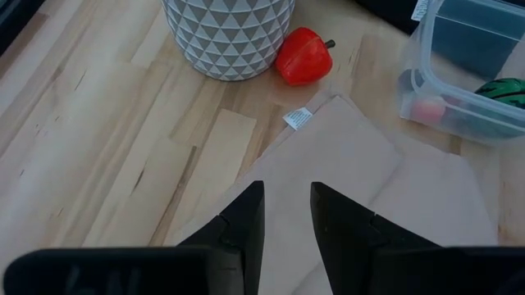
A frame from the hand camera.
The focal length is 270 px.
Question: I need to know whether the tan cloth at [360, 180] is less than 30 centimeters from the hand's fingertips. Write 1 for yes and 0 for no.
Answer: 1

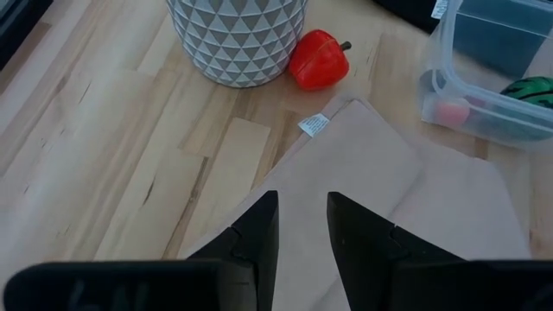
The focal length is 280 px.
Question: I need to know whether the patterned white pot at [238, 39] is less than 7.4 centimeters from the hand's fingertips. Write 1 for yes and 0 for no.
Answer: 0

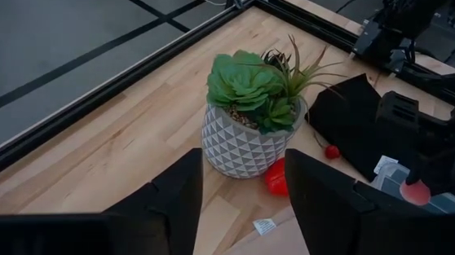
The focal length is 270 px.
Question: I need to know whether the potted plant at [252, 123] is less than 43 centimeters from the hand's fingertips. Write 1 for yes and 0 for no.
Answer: 1

